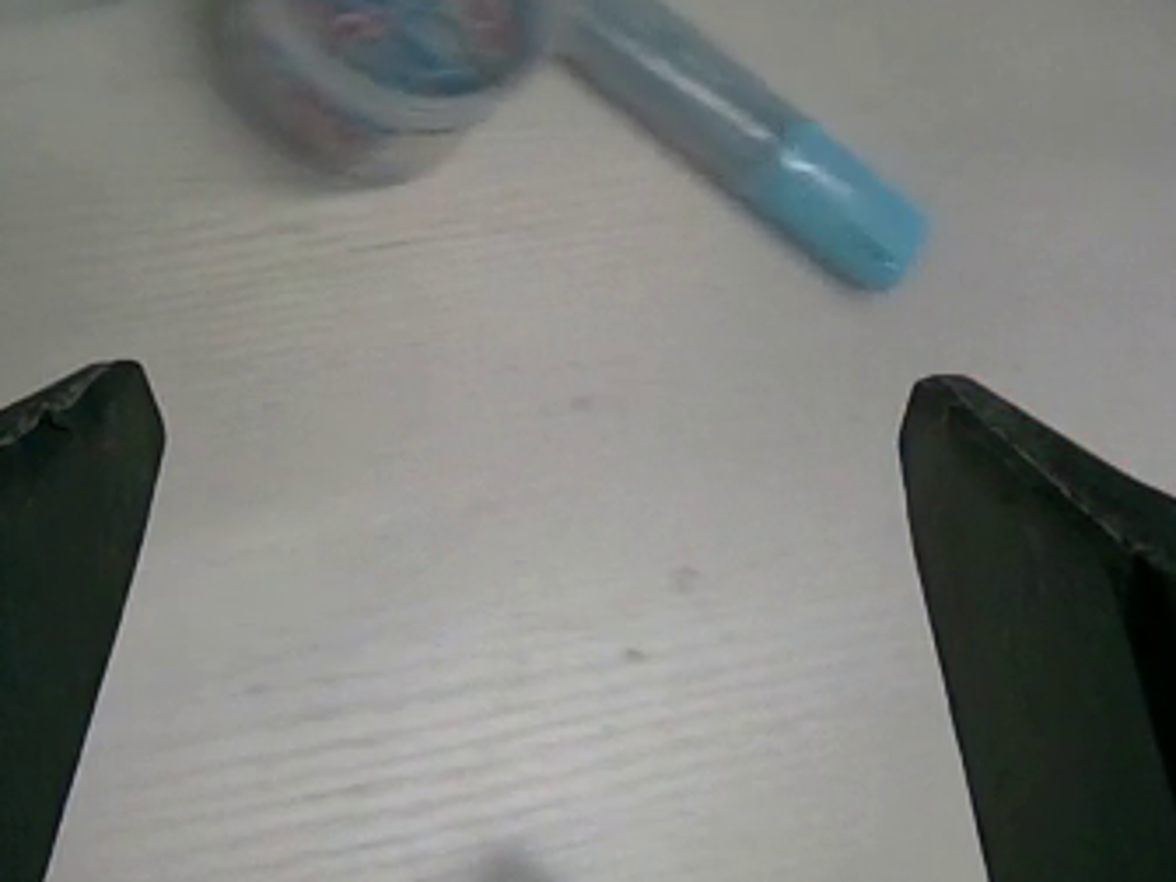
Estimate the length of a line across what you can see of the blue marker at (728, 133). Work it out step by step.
True size: about 2.3 cm
Edges: (699, 170), (765, 88)
Size in the image = sqrt((765 - 699)^2 + (170 - 88)^2) = 105 px
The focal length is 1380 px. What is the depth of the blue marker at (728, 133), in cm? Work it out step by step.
Distance = focal length * true size / size in the image = 1380 * 2.3 / 105 = 30.2 cm
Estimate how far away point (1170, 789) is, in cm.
8.3
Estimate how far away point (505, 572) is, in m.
0.29
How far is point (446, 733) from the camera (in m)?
0.28
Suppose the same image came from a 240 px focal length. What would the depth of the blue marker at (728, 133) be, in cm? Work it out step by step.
Distance = focal length * true size / size in the image = 240 * 2.3 / 105 = 5.3 cm
